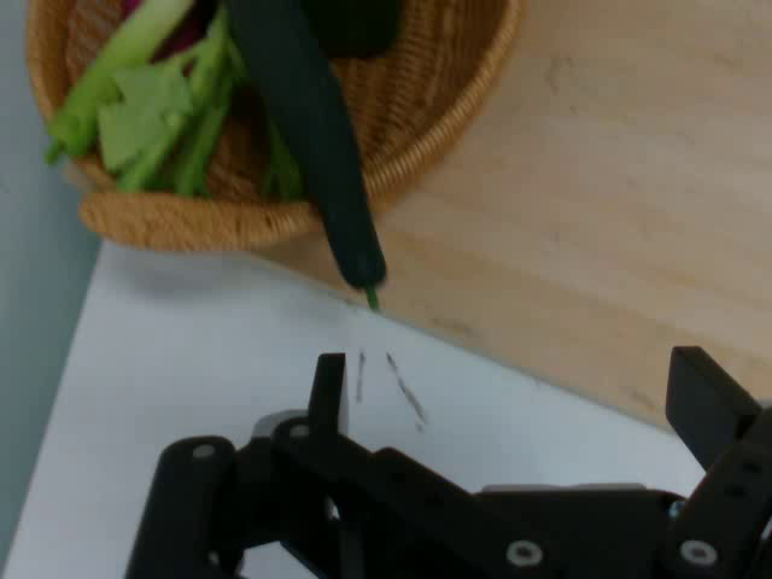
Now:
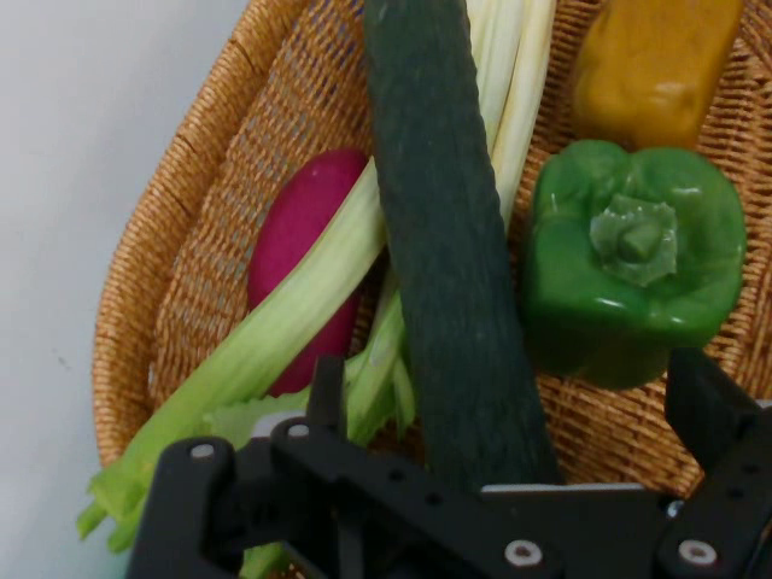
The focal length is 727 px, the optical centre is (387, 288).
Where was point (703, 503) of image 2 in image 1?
on the gripper
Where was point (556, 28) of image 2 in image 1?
out of view
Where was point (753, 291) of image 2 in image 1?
out of view
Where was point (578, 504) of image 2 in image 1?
on the gripper
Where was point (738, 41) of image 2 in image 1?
out of view
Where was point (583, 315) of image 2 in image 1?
out of view
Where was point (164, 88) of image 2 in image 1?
out of view
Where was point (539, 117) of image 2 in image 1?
out of view
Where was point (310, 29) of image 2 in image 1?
out of view
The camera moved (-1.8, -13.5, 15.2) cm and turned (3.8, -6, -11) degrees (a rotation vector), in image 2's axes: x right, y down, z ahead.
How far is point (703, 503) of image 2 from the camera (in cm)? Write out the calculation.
Same point in image 1: it moves with the camera, so can't triangulate
Depth by eye: about 10.4 cm
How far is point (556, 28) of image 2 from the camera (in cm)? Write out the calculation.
Same point in image 1: out of view, so can't triangulate
Depth by eye: about 34.5 cm
